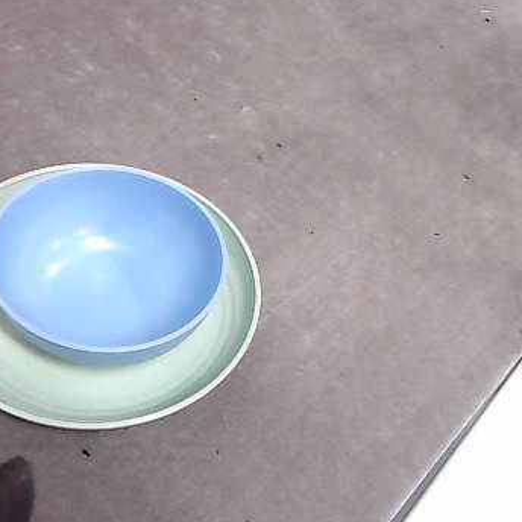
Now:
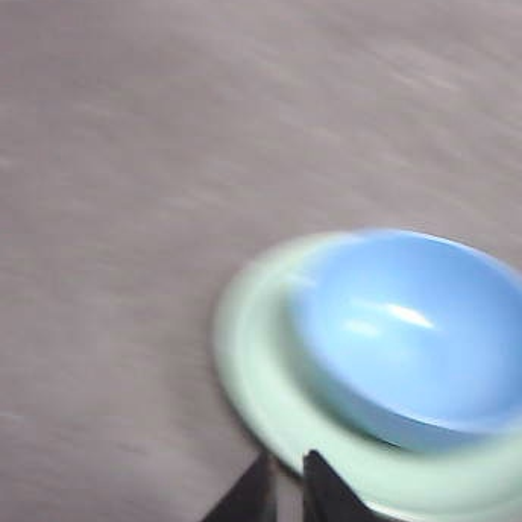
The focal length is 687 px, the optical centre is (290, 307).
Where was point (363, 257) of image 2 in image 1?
[44, 196]
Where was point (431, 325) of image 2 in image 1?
[121, 247]
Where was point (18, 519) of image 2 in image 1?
out of view
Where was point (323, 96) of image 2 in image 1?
[4, 0]
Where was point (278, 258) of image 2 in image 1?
out of view
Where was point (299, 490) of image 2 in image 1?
[16, 423]
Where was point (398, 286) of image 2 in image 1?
[87, 215]
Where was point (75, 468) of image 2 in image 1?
out of view
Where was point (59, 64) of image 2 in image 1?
out of view
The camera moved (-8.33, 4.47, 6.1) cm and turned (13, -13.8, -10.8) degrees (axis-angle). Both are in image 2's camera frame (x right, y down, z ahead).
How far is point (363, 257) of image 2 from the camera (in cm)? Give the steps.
Match in image 1: (44, 196)
Lens distortion: small
Corrected for the turn = (44, 196) rotated by (-13, 13.8, 10.8) degrees = (230, 328)
Disparity in x = 230 − 363 = -133 px
Pixels from centre = 230 − 290 = -60 px
Depth = (focal length × move right − pixels from centre × move ahead) / disparity = (687 × (-8.33) − (-60) × 6.1) / (-133) = (-5722.71 − (-366)) / (-133) = -5356.71 / (-133) = 40.3 cm
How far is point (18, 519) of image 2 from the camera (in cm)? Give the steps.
Match in image 1: out of view, so can't triangulate
Estimated depth ≈ 31.1 cm
